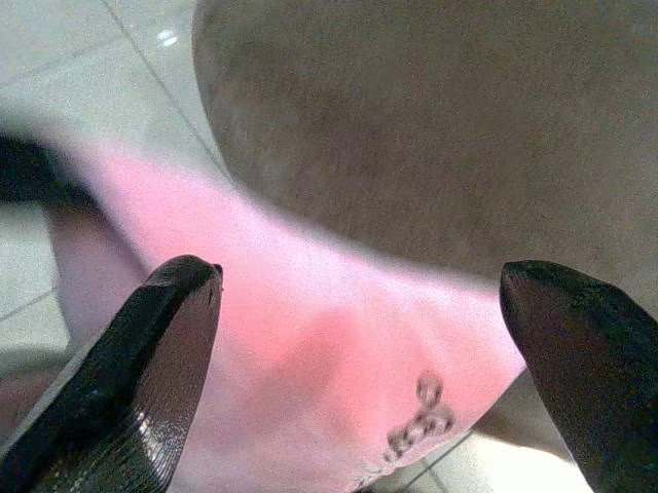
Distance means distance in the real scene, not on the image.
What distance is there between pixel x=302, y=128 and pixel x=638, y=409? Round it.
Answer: 0.29 meters
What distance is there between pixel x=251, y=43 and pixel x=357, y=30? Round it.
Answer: 0.10 meters
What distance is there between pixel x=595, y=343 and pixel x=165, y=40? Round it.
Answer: 1.10 meters
